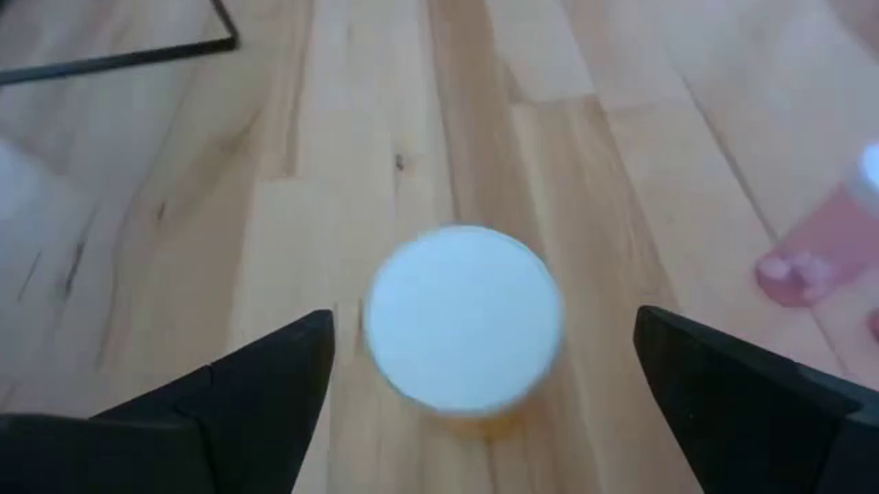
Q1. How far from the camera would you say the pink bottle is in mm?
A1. It's roughly 142 millimetres from the lens.

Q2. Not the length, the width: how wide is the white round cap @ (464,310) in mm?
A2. 44 millimetres

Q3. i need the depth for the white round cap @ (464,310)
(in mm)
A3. It's 100 millimetres away.

